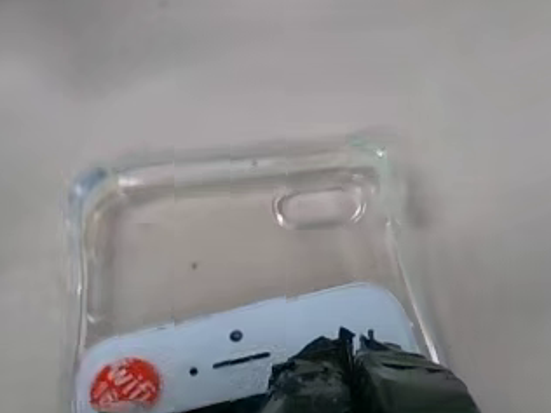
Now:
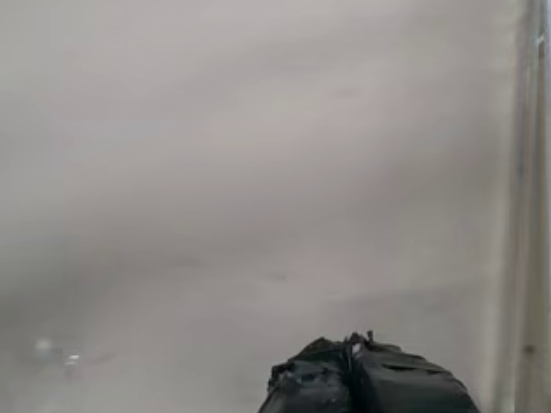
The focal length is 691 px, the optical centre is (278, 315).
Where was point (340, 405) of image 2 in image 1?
on the gripper
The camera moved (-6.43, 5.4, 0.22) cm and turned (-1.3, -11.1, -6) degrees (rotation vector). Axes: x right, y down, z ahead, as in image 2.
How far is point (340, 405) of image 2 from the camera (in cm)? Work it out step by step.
Match in image 1: it moves with the camera, so can't triangulate
Depth by eye ≈ 7.6 cm
